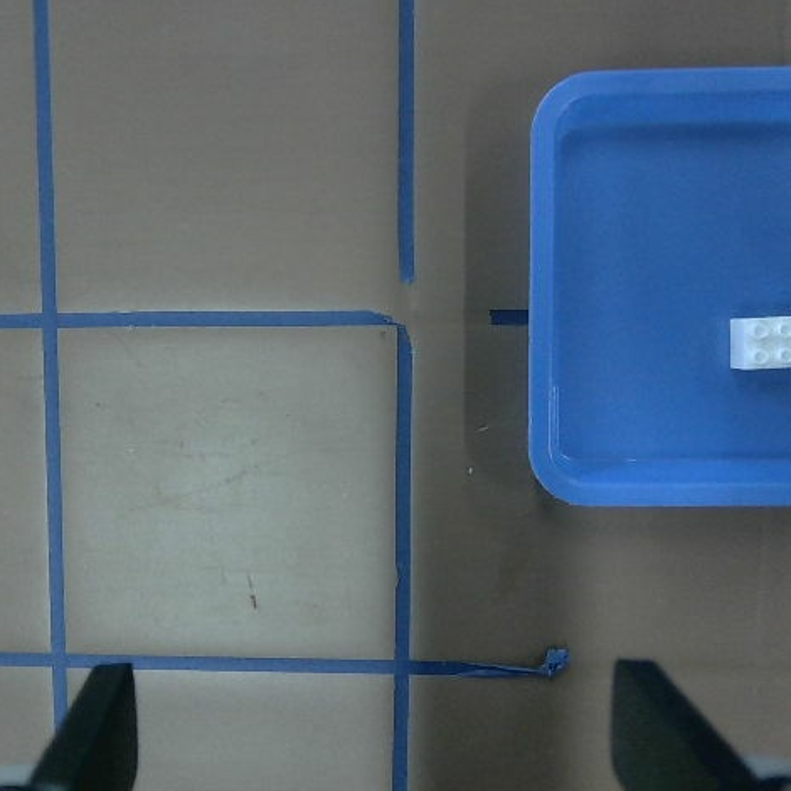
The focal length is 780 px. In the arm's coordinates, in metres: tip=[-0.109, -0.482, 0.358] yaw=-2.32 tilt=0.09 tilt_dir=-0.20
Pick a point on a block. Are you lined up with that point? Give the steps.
Block: pixel (763, 340)
Spot straight below the gripper: (365, 453)
Error right in the picture ≈ 0.250 m
Error up in the picture ≈ 0.071 m
Picture right, in the arm's axes = (cos(yaw), sin(yaw)) = (cos(-2.32), sin(-2.32)) = (-0.681, -0.732)
Picture up, in the arm's axes = (-sin(yaw), cos(yaw)) = (0.732, -0.681)
Move = error right × picture right + error up × picture up = 0.250 × (-0.681, -0.732) + 0.071 × (0.732, -0.681) = (-0.118, -0.231) m
Goal = tip + move = (-0.109, -0.482) + (-0.118, -0.231) = (-0.227, -0.713) m
Distance to move = √((-0.118)² + (-0.231)²) = 0.259 m
Lined up (within 0.02 m)? 0.259 ≥ 0.02, so no
